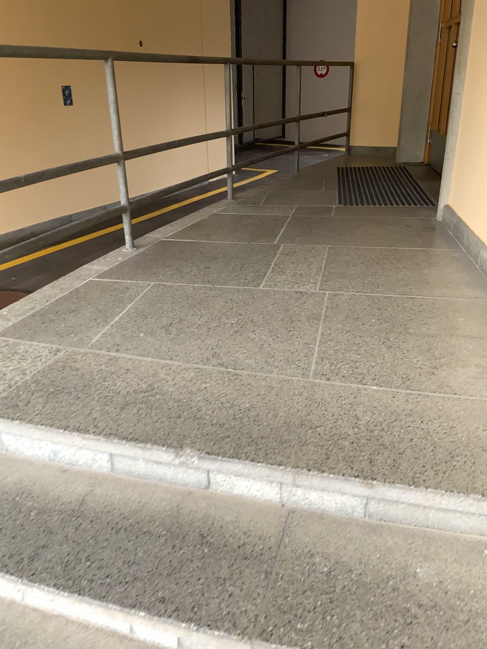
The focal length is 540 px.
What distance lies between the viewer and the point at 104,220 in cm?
260

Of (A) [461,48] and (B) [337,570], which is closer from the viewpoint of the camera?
(B) [337,570]

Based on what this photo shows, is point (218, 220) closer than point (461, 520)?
No

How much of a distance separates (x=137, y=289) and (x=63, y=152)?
0.66 metres

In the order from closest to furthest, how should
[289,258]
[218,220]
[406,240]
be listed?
[289,258], [406,240], [218,220]

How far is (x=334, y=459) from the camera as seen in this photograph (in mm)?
1260

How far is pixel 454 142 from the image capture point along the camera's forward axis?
307cm

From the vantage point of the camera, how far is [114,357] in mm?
1747

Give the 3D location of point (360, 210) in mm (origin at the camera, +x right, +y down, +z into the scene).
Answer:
(775, -705, 3555)

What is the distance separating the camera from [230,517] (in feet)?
4.21

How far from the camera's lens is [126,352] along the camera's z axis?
5.83ft

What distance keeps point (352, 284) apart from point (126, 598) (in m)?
1.58

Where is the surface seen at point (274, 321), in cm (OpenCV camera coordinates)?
(11, 2, 197)

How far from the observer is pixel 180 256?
2.72 meters

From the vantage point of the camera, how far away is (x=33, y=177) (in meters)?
2.10

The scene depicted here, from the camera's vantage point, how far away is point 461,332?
1.83m

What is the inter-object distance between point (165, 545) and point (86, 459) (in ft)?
1.19

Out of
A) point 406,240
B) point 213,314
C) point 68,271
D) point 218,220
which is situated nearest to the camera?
point 213,314

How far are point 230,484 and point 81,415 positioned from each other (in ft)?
1.46

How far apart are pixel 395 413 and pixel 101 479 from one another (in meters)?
0.79

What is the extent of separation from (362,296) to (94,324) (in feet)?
3.46

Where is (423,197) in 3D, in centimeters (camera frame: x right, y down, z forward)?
(132, -87, 394)

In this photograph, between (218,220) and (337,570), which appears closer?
(337,570)
